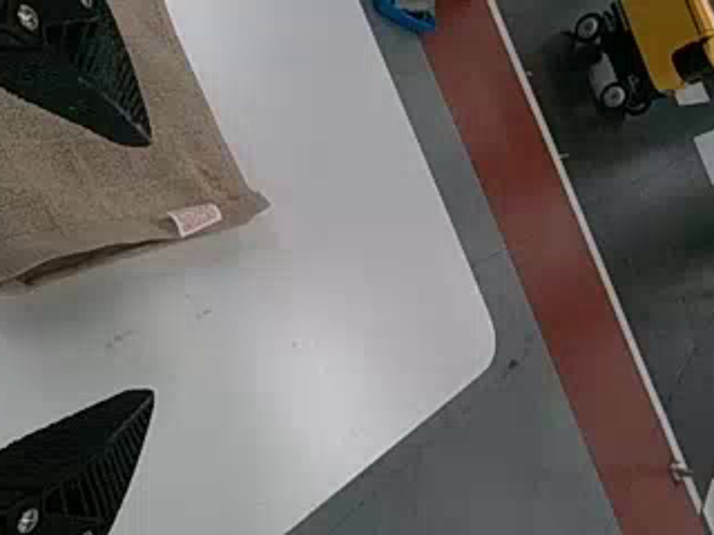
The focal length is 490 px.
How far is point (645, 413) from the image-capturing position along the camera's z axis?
8.508 feet

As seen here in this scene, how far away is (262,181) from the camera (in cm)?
33.9

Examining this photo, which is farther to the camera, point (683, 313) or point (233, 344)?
point (683, 313)

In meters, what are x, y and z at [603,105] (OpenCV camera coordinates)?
(1.813, -1.193, 3.588)

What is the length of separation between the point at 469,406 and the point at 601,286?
56.48 inches

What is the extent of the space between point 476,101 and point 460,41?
1.102 feet

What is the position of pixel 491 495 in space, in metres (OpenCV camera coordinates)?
(0.446, 0.758, 1.613)

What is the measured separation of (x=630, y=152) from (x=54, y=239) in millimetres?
4239

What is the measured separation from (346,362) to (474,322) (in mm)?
156

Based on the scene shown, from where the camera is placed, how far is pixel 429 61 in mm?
2116

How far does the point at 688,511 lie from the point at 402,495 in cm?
213.8

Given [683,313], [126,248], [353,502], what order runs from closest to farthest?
[126,248], [353,502], [683,313]

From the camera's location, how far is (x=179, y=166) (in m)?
0.293

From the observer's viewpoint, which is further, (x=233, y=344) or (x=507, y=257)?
(x=507, y=257)

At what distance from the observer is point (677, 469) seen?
8.514ft

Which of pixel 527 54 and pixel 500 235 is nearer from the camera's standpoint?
pixel 500 235

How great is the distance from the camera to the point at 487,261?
1.977m

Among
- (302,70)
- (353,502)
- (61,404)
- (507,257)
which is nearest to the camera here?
(61,404)

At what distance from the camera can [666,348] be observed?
306.1cm

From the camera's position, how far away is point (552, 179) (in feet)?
8.635

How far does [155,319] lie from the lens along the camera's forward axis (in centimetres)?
26.4

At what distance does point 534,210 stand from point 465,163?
20.92 inches

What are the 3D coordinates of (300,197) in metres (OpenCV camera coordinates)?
(-0.042, -0.052, 0.357)
